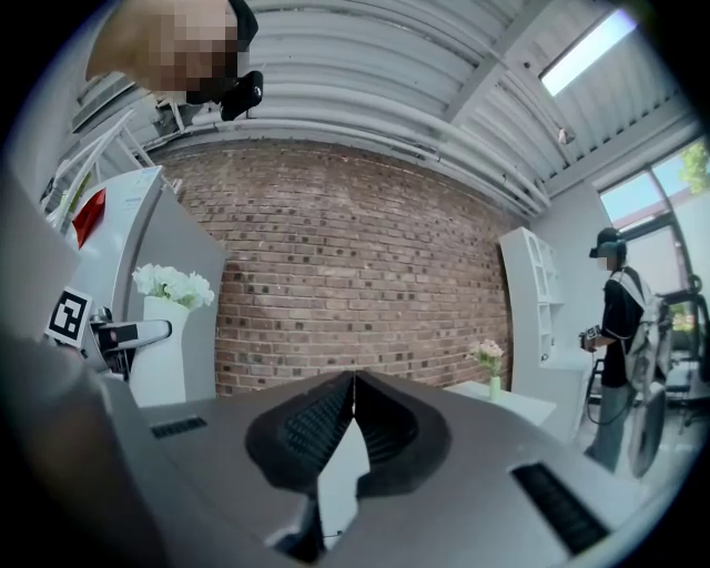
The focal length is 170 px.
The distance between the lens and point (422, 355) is 0.931 m.
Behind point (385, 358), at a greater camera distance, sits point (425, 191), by 0.378 m.
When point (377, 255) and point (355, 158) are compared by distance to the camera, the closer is point (377, 255).
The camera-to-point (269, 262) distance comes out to 0.837 m.
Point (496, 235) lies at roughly 1.412 m from the camera.
